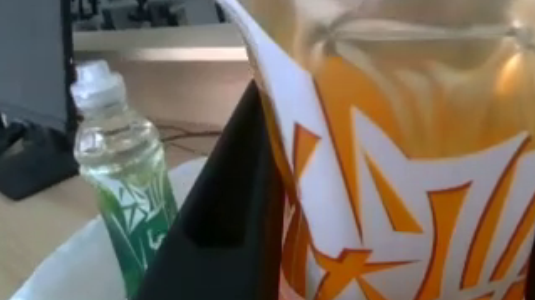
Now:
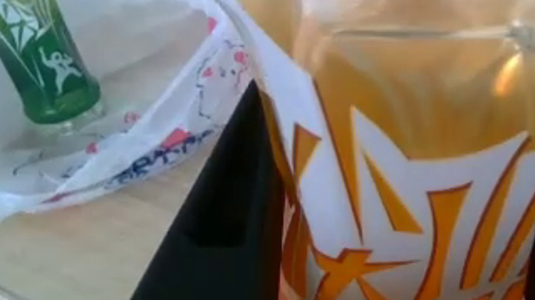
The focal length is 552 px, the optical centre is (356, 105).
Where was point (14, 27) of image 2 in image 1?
[126, 209]
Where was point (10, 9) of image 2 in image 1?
[126, 192]
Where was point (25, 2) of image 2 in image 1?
[141, 185]
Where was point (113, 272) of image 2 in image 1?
out of view
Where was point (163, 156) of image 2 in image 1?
out of view
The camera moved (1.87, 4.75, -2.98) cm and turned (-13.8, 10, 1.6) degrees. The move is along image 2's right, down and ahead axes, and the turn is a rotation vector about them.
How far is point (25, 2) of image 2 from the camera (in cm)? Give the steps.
In image 1: (141, 185)
Lens distortion: small
With the camera's turn undone = (141, 185) rotated by (13.8, -10, -1.6) degrees = (23, 60)
Parallax in y = 60 − 2 = 58 px
Pixels from centre = 60 − 105 = -45 px
Depth = (focal length × move down − pixels from centre × move ahead) / parallax = (552 × 4.75 − (-45) × (-2.98)) / 58 = (2622 − 134.1) / 58 = 2487.9 / 58 = 42.9 cm
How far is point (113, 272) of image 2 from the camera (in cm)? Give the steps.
In image 1: out of view, so can't triangulate
Depth by eye ≈ 31.5 cm
